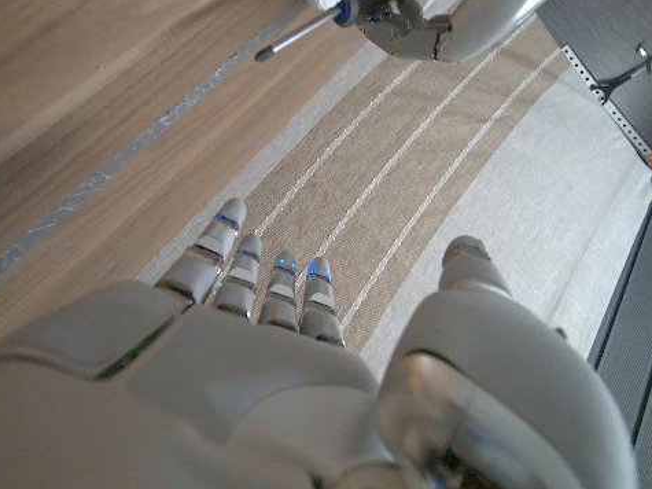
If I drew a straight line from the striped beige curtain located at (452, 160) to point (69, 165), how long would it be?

667 mm

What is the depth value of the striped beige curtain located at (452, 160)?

682 mm

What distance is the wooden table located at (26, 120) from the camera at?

162 mm

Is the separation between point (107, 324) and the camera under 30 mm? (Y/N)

N

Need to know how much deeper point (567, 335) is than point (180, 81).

434 mm

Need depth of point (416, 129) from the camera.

670 mm

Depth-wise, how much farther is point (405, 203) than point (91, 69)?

451 mm

